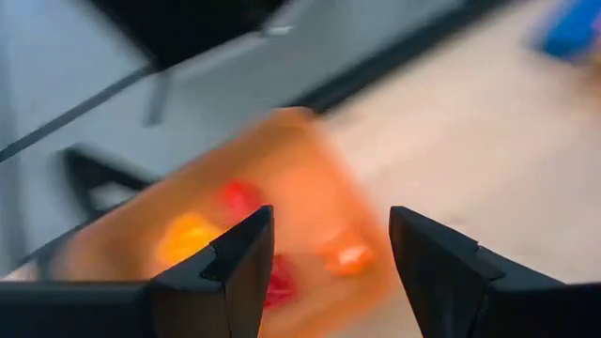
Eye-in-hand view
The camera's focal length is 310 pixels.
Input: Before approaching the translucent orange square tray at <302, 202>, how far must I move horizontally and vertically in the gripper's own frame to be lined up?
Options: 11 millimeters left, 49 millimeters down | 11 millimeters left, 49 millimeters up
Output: 11 millimeters left, 49 millimeters down
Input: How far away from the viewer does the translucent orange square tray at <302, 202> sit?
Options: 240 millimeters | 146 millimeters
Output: 240 millimeters
